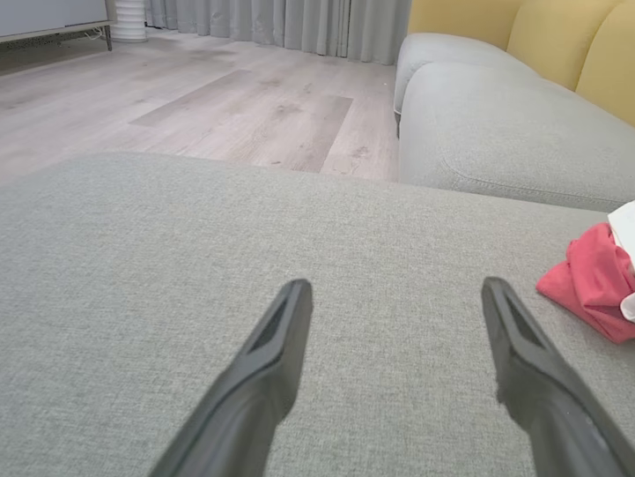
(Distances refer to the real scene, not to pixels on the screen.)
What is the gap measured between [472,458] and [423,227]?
8.15 inches

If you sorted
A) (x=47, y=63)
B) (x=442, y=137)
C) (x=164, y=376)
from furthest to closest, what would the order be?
(x=47, y=63) > (x=442, y=137) > (x=164, y=376)

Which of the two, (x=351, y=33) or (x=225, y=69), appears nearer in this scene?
(x=225, y=69)

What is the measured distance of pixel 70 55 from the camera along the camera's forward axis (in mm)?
2614

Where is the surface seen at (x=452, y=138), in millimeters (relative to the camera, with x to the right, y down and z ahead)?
(235, -174, 730)

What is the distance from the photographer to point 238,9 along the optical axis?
142.25 inches

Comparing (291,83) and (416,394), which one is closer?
(416,394)

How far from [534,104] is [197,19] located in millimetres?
3457

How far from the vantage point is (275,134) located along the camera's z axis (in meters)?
1.736

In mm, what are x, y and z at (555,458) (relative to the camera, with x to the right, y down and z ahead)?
(37, 35, 60)

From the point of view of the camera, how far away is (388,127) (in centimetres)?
197.9

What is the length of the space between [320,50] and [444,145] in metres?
3.214

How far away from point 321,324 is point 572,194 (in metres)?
0.509

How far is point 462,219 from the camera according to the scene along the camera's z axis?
0.377 meters

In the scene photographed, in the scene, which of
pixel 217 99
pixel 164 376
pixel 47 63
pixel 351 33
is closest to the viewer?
pixel 164 376

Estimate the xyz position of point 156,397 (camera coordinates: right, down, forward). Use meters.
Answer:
(-0.074, 0.075, 0.213)

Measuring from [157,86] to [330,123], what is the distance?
85.2 centimetres

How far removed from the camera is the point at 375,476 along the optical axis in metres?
0.178

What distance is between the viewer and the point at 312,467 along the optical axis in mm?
183

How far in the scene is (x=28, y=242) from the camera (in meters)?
0.326

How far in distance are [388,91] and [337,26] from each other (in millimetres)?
1225

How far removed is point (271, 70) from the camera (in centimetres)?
277.8
